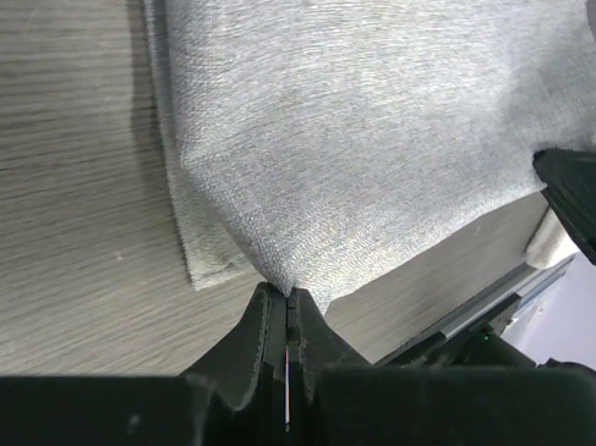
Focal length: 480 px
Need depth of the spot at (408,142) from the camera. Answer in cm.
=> 20.5cm
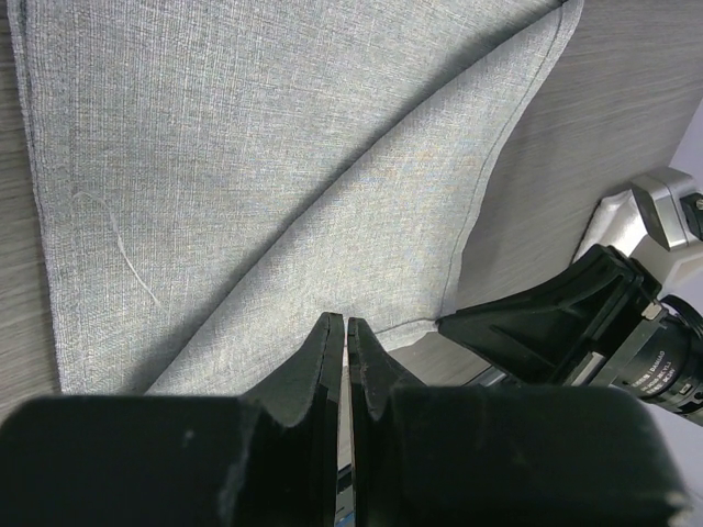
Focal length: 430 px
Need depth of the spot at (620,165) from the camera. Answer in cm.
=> 46.3cm
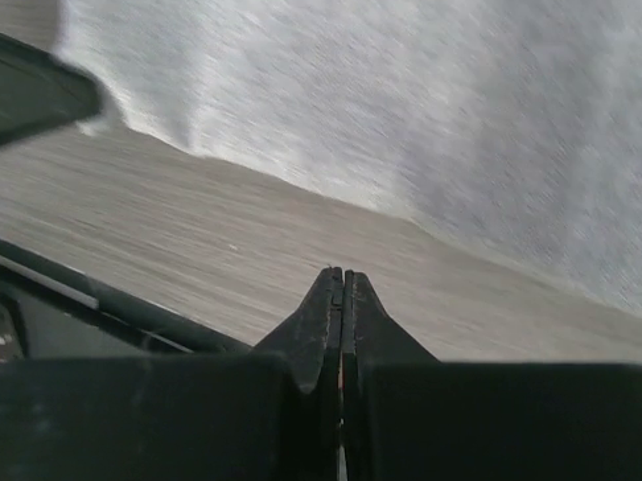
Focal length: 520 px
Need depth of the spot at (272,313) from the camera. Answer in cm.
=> 25.5cm
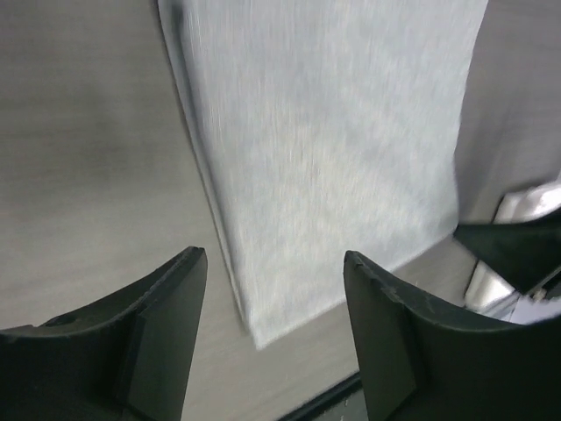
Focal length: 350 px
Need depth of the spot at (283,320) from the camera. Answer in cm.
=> 28.0cm
